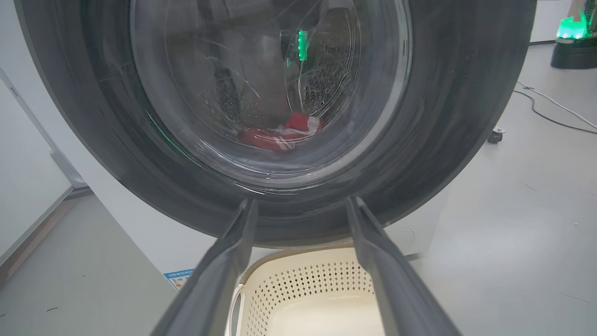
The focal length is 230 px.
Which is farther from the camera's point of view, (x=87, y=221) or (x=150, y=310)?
(x=87, y=221)

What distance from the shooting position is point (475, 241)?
0.62 metres

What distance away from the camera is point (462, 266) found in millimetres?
562

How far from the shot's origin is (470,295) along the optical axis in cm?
50.3

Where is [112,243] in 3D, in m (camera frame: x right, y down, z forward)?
(-0.469, 0.164, 0.552)

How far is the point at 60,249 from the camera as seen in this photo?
0.53 metres

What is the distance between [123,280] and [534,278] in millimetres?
971

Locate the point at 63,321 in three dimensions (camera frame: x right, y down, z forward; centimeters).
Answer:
(-45.5, 27.6, 40.3)

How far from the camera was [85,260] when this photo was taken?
20.04 inches

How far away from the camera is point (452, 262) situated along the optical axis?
57.1cm

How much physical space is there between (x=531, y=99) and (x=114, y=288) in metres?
1.91

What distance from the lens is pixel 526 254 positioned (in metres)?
0.58

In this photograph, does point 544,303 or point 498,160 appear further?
point 498,160

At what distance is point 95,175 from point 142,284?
0.30m

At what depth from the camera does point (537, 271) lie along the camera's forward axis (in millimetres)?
546

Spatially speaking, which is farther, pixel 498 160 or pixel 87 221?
pixel 498 160

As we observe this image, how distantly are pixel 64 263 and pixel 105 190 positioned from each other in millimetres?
371
